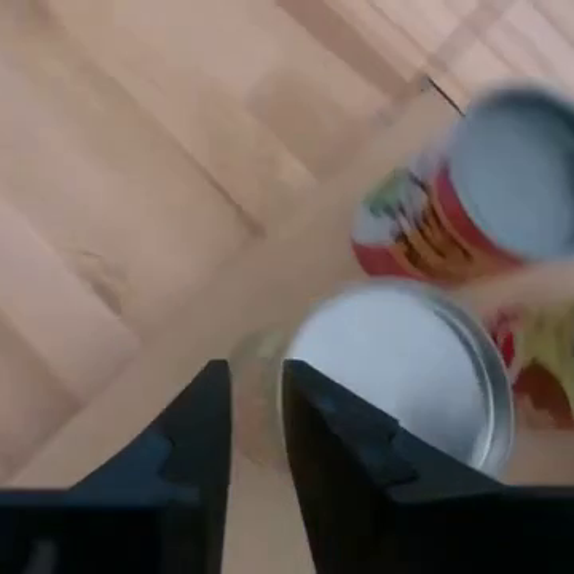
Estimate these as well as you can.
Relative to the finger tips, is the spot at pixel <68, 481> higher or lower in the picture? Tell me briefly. The spot at pixel <68, 481> is lower in the picture.
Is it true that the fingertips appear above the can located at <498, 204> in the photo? No.
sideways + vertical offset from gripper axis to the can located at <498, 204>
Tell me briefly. You'd move 0.085 metres to the right and 0.022 metres up.
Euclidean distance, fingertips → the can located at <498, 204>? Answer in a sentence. The straight-line distance between the gripper tips and the can located at <498, 204> is 0.116 metres.
